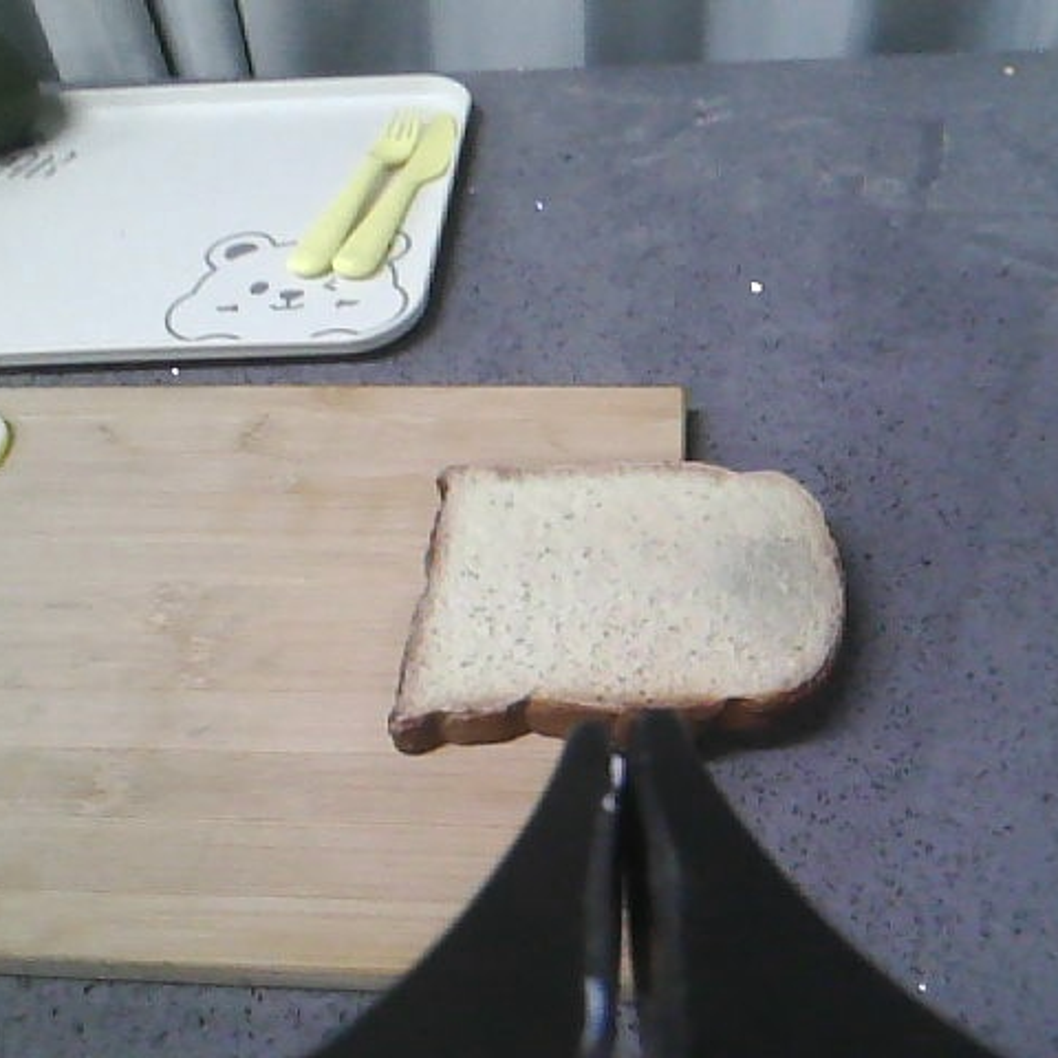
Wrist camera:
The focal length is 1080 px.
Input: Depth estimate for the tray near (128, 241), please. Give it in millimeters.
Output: Approximately 562 millimeters
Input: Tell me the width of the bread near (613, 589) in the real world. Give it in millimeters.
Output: Approximately 136 millimeters
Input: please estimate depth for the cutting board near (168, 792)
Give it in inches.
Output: Approximately 12.8 inches
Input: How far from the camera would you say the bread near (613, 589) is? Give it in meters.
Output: Approximately 0.350 meters
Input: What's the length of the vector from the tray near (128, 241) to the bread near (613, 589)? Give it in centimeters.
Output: Approximately 36.5 centimeters
